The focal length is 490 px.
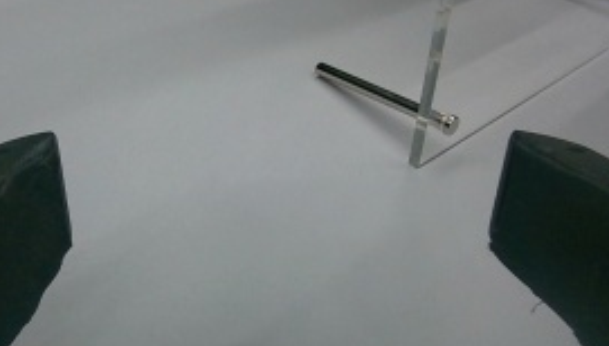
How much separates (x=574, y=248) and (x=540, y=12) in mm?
292

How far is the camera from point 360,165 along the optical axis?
0.625ft

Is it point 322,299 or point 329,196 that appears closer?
point 322,299

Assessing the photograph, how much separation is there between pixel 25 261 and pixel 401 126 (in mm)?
167

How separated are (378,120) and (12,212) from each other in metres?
0.17

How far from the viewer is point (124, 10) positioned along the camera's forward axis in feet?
0.84

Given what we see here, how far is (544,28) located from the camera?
0.31 metres

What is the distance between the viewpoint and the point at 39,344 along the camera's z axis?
11.7 centimetres

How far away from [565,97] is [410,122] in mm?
88

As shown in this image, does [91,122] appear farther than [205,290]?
Yes

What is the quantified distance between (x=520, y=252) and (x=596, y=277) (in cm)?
1.4

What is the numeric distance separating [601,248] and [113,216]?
0.423 feet

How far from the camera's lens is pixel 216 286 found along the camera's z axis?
0.14 metres

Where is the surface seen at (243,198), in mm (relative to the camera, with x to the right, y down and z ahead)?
(-21, 9, 167)

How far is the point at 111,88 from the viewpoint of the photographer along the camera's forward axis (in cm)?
20.1

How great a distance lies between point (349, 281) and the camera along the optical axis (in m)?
0.15

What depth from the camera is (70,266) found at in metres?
0.14

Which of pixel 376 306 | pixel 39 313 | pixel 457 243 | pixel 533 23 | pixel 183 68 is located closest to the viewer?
pixel 39 313

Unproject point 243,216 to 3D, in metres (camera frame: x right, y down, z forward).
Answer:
(-0.021, 0.015, 0.161)

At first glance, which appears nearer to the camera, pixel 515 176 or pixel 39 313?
pixel 515 176

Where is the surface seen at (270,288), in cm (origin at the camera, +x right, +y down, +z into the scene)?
(-1.0, 3.4, 14.2)

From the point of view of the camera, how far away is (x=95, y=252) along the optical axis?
14.0 cm

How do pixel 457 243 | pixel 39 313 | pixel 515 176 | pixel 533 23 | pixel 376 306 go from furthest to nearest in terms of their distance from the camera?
pixel 533 23 > pixel 457 243 > pixel 376 306 > pixel 39 313 > pixel 515 176
